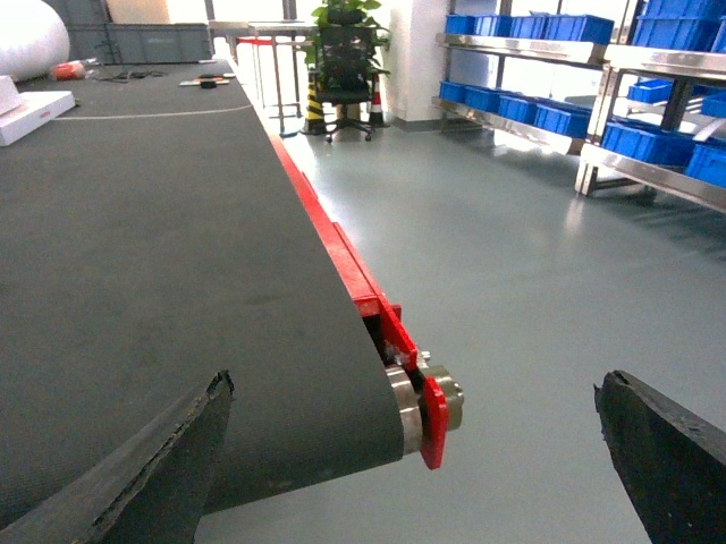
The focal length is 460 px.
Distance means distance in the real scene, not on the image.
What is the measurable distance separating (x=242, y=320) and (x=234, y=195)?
40.5 centimetres

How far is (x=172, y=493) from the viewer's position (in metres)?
0.076

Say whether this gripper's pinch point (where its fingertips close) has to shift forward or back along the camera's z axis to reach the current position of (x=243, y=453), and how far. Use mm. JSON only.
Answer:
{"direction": "forward", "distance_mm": 260}

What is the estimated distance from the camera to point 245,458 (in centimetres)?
36.1

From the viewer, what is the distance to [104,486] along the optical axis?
0.066 m

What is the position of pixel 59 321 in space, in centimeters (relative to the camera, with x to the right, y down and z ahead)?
(-33.2, 4.2, 48.3)

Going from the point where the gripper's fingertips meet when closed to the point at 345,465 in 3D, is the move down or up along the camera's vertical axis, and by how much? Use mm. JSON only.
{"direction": "down", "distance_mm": 137}

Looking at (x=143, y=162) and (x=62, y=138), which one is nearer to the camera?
(x=143, y=162)

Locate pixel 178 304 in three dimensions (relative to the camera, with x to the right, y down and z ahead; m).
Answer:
(-0.217, 0.025, 0.515)

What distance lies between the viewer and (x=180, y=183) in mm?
878

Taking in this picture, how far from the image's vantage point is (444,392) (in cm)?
43.1

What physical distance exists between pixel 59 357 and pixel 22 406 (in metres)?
0.061

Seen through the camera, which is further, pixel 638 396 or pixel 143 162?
pixel 143 162

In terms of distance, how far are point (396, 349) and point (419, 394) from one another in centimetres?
6.4

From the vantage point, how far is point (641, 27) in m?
2.372

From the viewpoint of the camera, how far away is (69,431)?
0.362 metres

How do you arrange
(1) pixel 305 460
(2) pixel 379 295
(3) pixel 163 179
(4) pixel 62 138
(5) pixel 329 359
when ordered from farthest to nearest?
(4) pixel 62 138
(3) pixel 163 179
(2) pixel 379 295
(5) pixel 329 359
(1) pixel 305 460

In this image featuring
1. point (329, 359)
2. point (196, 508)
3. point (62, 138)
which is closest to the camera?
point (196, 508)

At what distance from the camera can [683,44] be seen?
219.0 centimetres

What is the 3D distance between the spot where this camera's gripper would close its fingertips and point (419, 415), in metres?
0.330

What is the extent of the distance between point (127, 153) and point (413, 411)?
3.145 feet

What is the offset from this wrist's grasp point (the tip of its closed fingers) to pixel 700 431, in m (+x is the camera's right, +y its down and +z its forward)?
(0.048, 0.003, -0.022)

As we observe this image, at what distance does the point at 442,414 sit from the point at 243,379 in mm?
182

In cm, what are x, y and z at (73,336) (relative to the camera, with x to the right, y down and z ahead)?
(-30.3, 5.5, 46.2)

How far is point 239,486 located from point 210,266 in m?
0.313

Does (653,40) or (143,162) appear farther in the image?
(653,40)

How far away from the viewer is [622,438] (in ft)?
0.297
